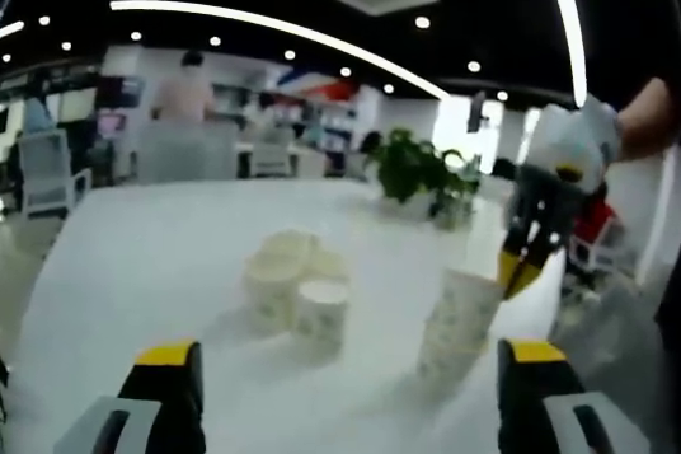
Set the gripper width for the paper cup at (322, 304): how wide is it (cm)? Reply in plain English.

Just about 5.2 centimetres.

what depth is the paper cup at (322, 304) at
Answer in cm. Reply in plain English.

Around 25.6 centimetres.

